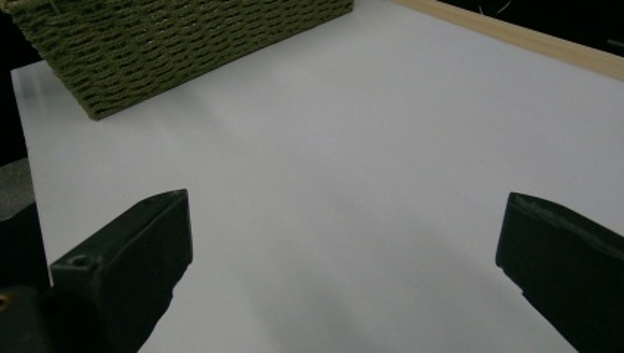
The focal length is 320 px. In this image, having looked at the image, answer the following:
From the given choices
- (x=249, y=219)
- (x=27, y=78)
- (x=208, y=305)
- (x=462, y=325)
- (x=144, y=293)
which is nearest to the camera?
(x=144, y=293)

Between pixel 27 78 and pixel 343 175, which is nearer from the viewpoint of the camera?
pixel 343 175

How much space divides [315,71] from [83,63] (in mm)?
235

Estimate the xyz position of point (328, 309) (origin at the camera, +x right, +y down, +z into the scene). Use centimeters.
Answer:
(1.0, 8.0, 19.0)

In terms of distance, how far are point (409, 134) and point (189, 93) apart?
0.248 m

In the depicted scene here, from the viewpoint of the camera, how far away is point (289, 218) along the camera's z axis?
9.36 inches

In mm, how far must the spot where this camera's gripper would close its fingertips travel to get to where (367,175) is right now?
145

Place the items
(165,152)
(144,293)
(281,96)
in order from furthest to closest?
(281,96) > (165,152) > (144,293)

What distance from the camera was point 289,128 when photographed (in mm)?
304

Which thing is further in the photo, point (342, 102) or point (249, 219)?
point (342, 102)

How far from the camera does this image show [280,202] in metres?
0.248

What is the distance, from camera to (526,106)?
299mm

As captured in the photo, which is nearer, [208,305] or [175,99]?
[208,305]

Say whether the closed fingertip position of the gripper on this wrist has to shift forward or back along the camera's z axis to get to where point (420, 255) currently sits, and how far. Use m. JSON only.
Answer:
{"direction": "forward", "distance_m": 0.092}

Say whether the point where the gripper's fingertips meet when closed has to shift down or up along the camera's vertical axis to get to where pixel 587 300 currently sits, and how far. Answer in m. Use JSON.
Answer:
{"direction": "down", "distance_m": 0.019}

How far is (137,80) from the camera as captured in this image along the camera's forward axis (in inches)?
13.55

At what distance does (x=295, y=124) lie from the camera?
1.011 feet

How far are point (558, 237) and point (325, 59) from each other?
356 mm

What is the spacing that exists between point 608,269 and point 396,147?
215 mm

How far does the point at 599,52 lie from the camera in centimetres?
38.2

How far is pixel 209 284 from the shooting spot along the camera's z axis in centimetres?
20.8

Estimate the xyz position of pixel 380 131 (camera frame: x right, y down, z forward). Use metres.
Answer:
(0.062, -0.040, 0.287)

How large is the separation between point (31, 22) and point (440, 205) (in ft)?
1.190

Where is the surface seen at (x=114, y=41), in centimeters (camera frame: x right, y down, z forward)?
(-19.4, -13.2, 31.2)

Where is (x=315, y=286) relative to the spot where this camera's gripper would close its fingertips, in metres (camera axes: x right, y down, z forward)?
(-0.006, 0.062, 0.088)

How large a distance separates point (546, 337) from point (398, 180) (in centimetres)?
12.8

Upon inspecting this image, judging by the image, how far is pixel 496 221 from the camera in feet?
0.724
